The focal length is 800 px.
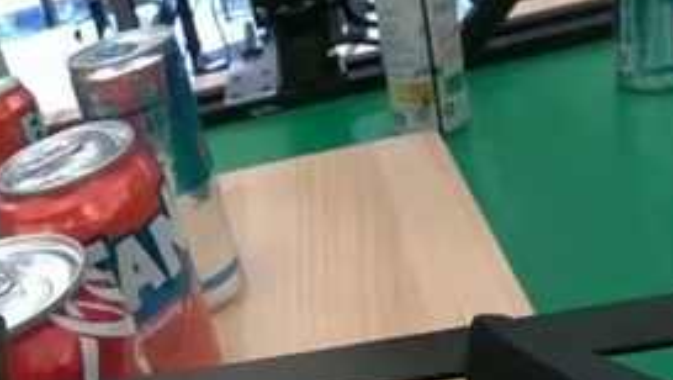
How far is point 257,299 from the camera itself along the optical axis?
0.394 metres

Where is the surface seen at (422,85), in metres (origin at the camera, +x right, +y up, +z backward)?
(0.061, 0.079, -0.630)

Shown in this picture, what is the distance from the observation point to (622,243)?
1.572 ft

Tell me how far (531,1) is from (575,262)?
0.464m

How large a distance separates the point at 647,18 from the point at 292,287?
38.4cm

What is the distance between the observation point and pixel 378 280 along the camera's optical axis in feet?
1.302

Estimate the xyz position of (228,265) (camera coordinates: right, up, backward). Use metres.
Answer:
(-0.055, -0.038, -0.397)

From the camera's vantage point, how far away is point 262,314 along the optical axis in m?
0.382

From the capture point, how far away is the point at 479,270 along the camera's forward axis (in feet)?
1.284

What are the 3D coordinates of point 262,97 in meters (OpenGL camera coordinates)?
(-0.073, 0.089, -0.772)

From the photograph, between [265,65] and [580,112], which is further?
[265,65]

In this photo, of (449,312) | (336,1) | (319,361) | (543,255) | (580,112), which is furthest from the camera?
(336,1)

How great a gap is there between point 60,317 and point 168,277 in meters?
0.096

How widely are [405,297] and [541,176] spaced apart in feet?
0.734

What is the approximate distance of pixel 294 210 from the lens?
0.482m

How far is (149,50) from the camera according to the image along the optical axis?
35.2 centimetres

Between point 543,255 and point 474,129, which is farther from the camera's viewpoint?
point 474,129

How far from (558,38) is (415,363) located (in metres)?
0.700

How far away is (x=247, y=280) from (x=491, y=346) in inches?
12.46

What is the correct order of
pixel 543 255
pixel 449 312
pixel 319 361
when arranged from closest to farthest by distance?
pixel 319 361 < pixel 449 312 < pixel 543 255

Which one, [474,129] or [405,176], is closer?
[405,176]

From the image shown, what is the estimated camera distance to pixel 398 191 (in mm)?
484

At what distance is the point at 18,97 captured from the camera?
575 mm
